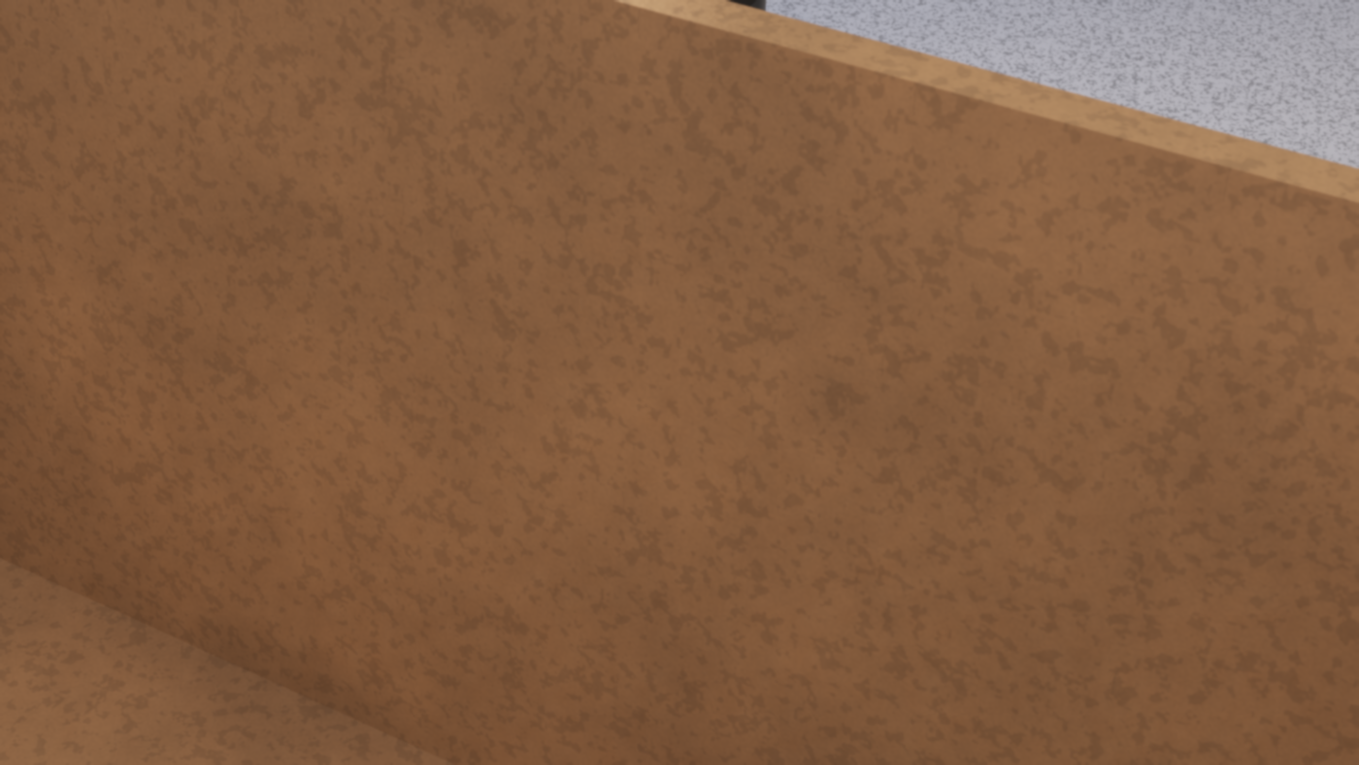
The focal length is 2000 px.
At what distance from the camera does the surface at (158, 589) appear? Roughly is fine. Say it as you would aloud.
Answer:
Fifty-three centimetres
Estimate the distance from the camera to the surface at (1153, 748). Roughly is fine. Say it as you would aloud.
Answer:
Thirty-nine centimetres
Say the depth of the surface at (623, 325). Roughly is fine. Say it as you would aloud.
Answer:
Forty centimetres
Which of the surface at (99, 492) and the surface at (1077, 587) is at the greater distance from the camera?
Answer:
The surface at (99, 492)
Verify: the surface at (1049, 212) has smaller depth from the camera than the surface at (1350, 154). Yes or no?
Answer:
Yes
